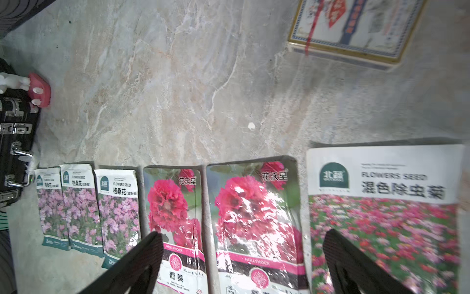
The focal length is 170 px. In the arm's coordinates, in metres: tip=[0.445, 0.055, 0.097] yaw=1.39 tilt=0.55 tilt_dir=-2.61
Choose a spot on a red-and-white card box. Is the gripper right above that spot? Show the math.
Red-and-white card box: pixel (356, 30)
Going straight down, the gripper lands at: (270, 189)
Error right in the picture ~ 0.069 m
Error up in the picture ~ 0.138 m
Picture right, in the arm's axes = (cos(yaw), sin(yaw)) = (cos(1.39), sin(1.39)) = (0.180, 0.984)
Picture up, in the arm's axes = (-sin(yaw), cos(yaw)) = (-0.984, 0.180)
Move = error right * picture right + error up * picture up = 0.069 * (0.180, 0.984) + 0.138 * (-0.984, 0.180) = (-0.123, 0.093) m
Goal = tip + move = (0.445, 0.055) + (-0.123, 0.093) = (0.322, 0.148) m
Length of the move = sqrt((-0.123)**2 + 0.093**2) = 0.154 m
Lined up (within 0.02 m)? 0.154 >= 0.02, so no
